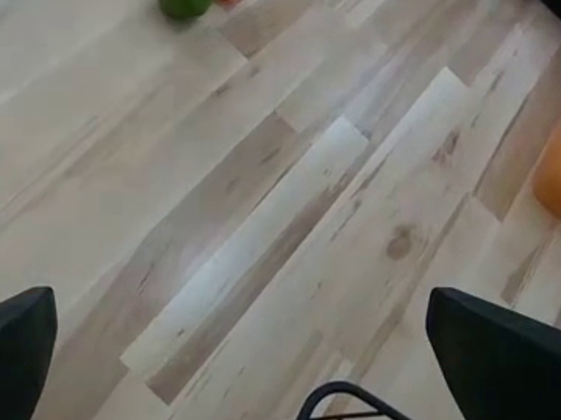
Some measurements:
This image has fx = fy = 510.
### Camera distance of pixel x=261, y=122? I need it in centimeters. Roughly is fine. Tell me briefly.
From where the picture was taken, pixel x=261, y=122 is about 42 cm away.

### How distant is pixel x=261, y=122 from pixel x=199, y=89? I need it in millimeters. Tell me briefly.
The distance of pixel x=199, y=89 from pixel x=261, y=122 is about 57 mm.

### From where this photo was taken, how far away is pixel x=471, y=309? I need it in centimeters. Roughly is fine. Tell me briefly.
From where the picture was taken, pixel x=471, y=309 is about 10 cm away.

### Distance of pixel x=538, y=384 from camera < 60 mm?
Nope

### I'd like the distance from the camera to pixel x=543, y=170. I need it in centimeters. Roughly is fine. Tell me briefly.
The range from the camera to pixel x=543, y=170 is 54 cm.

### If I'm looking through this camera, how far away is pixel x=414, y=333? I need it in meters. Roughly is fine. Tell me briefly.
From the viewpoint of this photo, pixel x=414, y=333 is 0.42 m away.

